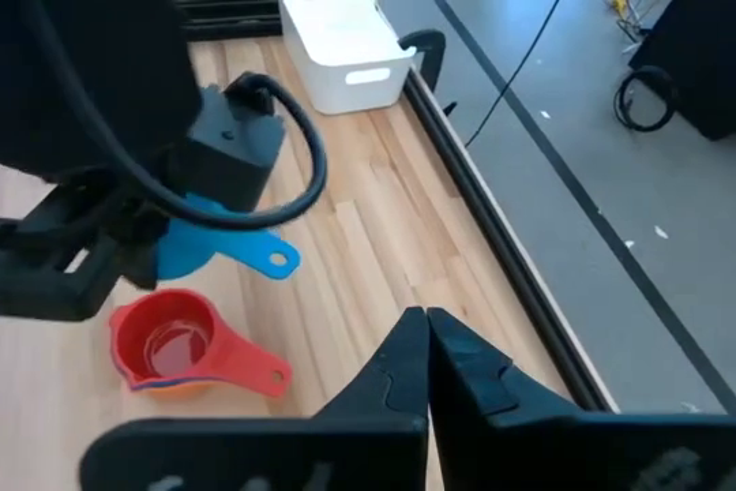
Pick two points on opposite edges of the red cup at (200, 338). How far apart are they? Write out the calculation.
True size ≈ 7.5 cm
Edges: (200, 388), (201, 297)
Apparent size = sqrt((201 - 200)^2 + (388 - 297)^2) = 91 px
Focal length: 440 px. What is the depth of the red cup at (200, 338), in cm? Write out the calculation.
Depth = focal length * true size / apparent size = 440 * 7.5 / 91 = 36.3 cm
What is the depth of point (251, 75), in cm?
22.5
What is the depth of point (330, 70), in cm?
52.2
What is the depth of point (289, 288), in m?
0.44
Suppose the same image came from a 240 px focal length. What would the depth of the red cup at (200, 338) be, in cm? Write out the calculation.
Depth = focal length * true size / apparent size = 240 * 7.5 / 91 = 19.8 cm
